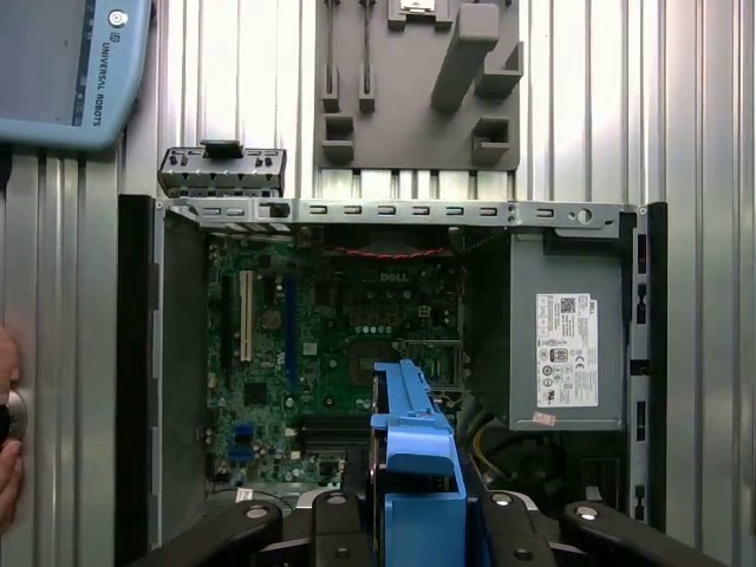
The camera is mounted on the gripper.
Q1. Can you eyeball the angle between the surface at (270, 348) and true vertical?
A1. 87 deg

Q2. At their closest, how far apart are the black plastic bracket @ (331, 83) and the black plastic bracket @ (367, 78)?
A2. 2 cm

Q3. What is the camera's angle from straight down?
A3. 2 deg

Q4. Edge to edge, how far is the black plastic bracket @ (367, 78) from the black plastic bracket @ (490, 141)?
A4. 10 cm

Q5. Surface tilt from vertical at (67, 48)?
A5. 90 deg

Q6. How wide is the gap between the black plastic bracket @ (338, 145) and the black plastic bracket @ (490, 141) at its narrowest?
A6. 12 cm

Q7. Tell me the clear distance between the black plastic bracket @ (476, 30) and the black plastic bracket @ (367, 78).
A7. 6 cm

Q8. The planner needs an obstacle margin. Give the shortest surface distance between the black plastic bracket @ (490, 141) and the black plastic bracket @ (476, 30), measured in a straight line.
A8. 2 cm

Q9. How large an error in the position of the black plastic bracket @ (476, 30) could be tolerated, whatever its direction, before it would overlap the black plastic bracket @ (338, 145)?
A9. 8 cm

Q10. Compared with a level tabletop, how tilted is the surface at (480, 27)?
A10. 5 deg

